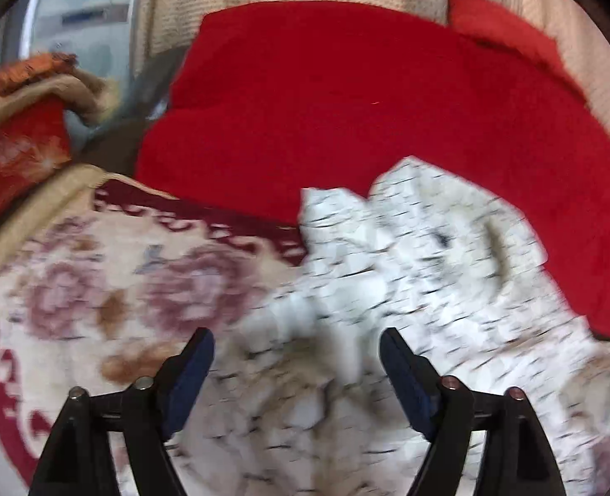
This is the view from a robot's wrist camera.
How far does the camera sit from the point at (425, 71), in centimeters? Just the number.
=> 36.2
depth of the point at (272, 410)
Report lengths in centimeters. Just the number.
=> 14.7
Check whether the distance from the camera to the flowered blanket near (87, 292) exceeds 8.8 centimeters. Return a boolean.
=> true
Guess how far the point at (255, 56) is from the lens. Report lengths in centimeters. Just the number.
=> 43.4
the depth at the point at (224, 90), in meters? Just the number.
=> 0.450
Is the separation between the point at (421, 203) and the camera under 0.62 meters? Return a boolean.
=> true
